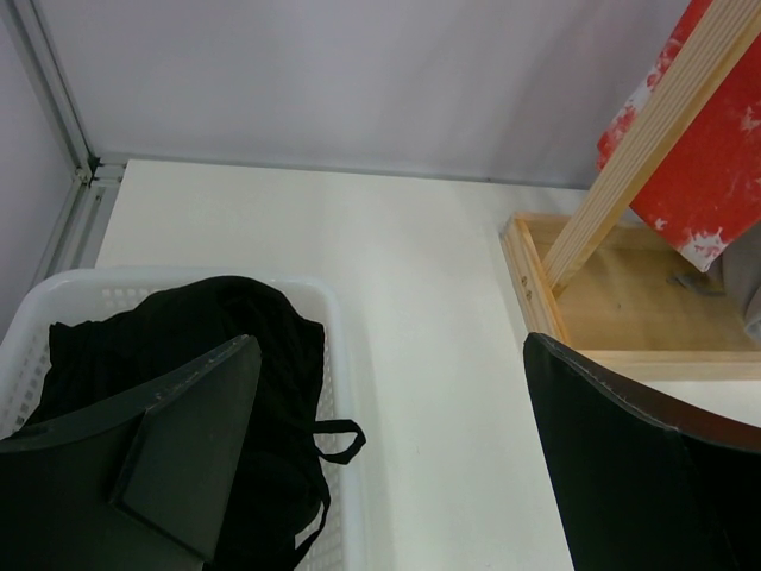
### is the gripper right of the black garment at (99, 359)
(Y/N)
Y

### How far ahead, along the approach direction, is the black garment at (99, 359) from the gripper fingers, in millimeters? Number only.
102

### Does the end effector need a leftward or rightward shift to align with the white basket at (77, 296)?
left

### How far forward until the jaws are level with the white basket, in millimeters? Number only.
171

